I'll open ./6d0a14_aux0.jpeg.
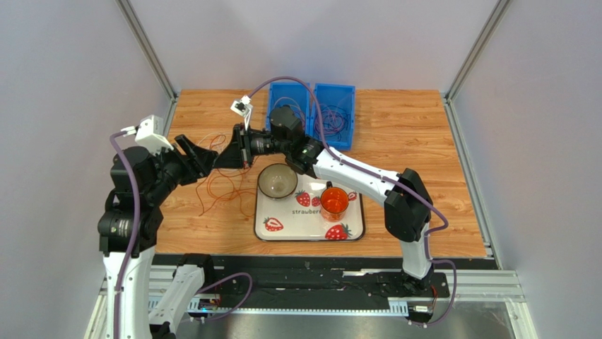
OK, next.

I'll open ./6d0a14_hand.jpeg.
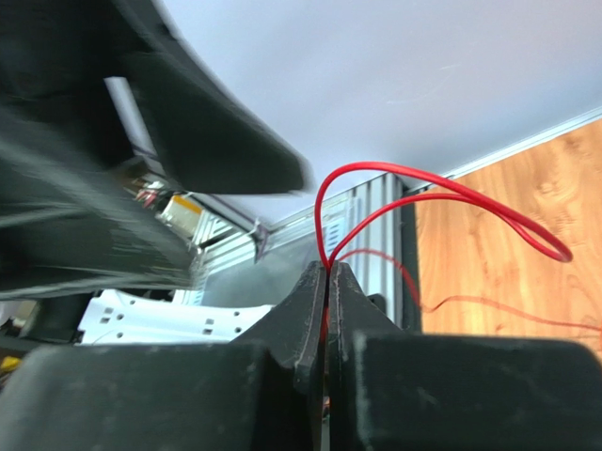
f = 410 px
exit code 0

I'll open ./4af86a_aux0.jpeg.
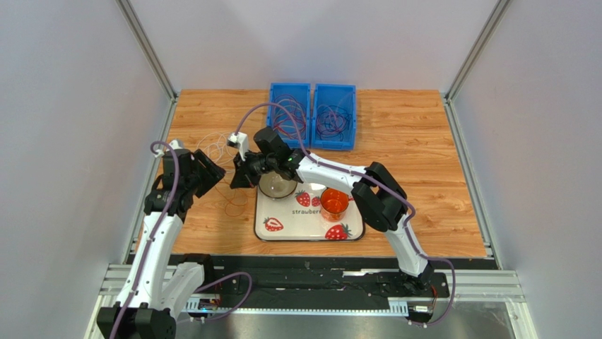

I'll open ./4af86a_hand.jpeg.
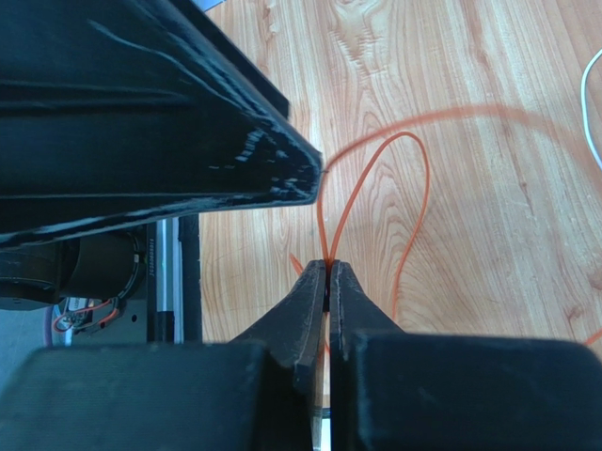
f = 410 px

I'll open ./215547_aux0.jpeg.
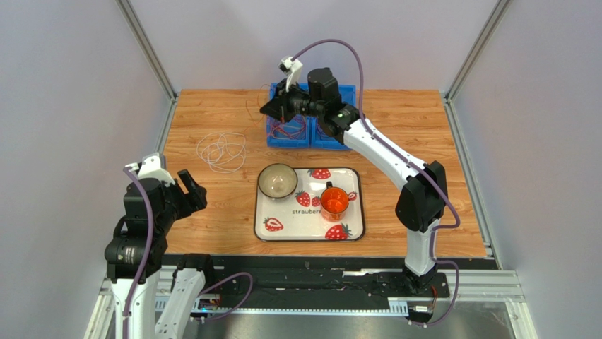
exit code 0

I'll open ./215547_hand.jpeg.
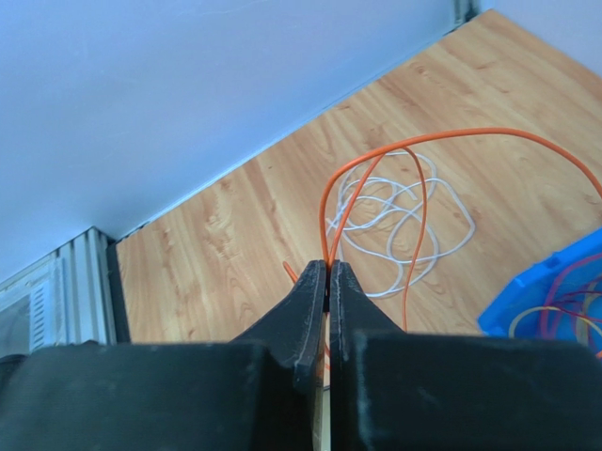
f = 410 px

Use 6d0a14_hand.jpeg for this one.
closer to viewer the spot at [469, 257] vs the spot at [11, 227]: The spot at [11, 227]
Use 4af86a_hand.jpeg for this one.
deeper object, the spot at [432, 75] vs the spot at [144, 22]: The spot at [432, 75]
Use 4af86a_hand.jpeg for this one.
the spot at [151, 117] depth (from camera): 74 millimetres
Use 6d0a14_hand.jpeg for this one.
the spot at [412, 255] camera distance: 536 millimetres
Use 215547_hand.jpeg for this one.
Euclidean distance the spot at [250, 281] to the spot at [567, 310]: 362 millimetres
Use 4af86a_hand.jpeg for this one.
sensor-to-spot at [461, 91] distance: 263 millimetres
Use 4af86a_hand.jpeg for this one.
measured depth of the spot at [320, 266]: 135 millimetres
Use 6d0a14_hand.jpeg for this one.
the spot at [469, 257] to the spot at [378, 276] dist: 128 millimetres
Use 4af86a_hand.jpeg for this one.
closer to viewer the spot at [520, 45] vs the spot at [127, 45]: The spot at [127, 45]
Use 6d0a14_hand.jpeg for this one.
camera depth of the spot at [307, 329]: 84 millimetres
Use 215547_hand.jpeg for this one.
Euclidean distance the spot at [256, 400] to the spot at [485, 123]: 558 millimetres
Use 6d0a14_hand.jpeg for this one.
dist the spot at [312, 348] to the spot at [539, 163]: 488 millimetres
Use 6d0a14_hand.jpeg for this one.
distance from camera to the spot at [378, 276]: 547 millimetres
